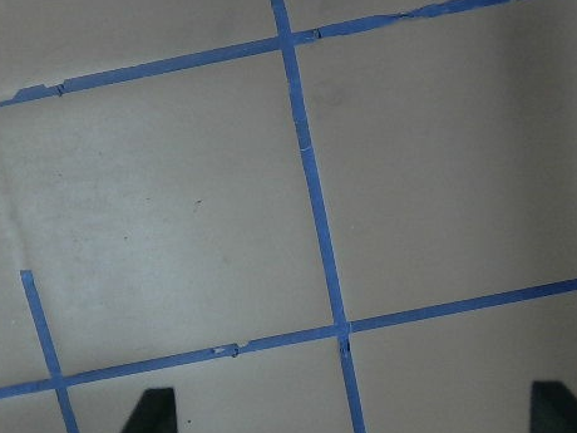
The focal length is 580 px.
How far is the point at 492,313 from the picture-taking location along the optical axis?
49.4 cm

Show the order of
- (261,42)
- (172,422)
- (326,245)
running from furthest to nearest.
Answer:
1. (326,245)
2. (261,42)
3. (172,422)

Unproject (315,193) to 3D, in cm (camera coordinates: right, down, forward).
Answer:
(2.2, -1.8, 47.3)

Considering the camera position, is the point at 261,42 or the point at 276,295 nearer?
the point at 261,42

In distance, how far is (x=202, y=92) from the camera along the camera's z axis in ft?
1.496

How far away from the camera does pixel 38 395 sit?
1.708 ft

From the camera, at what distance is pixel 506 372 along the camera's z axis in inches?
19.92

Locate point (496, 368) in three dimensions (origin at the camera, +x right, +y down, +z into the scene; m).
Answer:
(0.179, 0.131, 0.505)

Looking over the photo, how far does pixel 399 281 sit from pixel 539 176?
14.3 centimetres

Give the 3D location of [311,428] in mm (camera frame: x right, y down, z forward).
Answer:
(21, 186, 522)

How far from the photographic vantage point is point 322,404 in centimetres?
51.7

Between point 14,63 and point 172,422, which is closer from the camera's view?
point 172,422

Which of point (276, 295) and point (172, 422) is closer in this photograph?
point (172, 422)

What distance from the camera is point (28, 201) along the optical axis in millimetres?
480

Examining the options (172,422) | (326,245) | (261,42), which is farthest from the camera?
(326,245)

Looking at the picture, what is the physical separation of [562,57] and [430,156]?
0.126 metres

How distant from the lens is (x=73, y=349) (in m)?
0.510

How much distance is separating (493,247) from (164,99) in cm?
29.3

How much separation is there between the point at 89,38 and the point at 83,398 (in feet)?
1.000

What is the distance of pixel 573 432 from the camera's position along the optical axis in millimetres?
120

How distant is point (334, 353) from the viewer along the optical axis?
0.505m

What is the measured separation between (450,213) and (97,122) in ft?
0.963

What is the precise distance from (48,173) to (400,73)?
292mm
